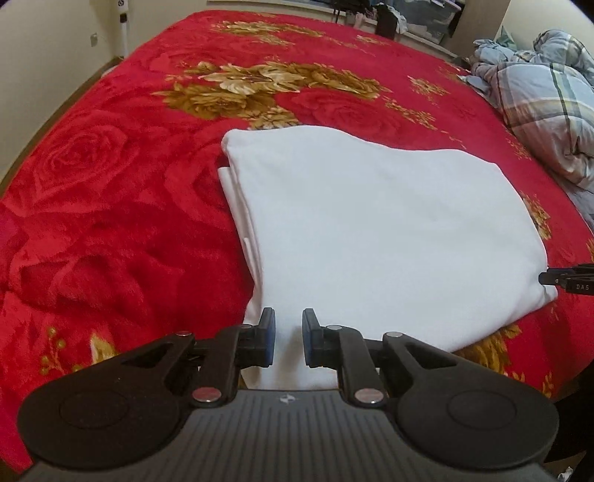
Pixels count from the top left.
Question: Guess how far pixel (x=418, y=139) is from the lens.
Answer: I'd estimate 43.8 centimeters.

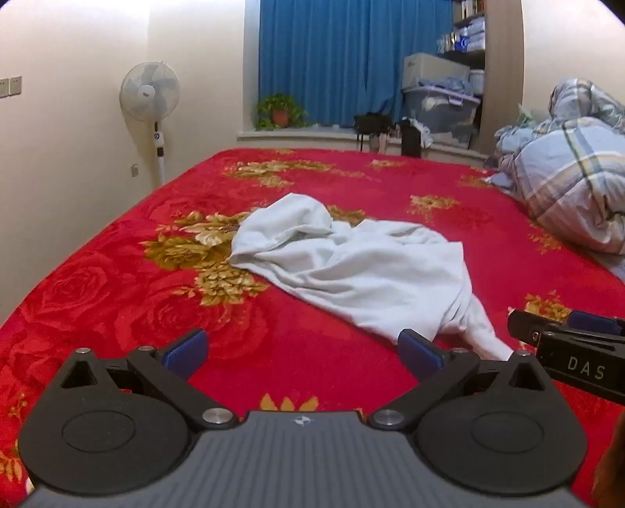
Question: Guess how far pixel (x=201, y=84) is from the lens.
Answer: I'd estimate 173.5 centimeters.

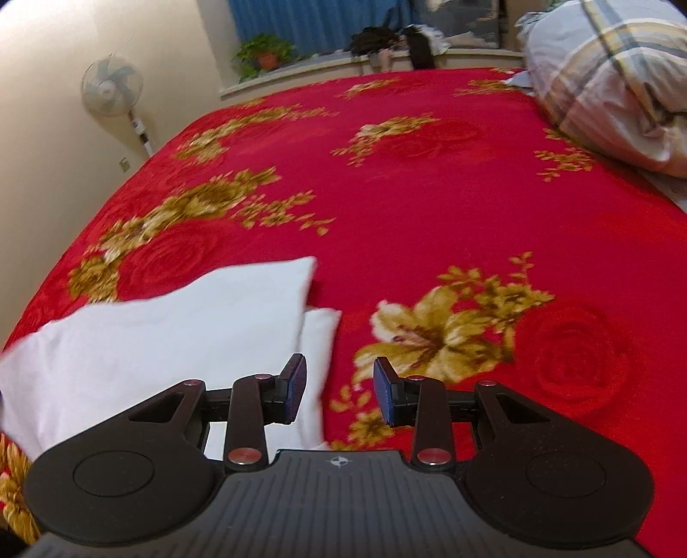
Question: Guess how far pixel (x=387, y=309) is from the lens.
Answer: I'd estimate 32.5 centimeters.

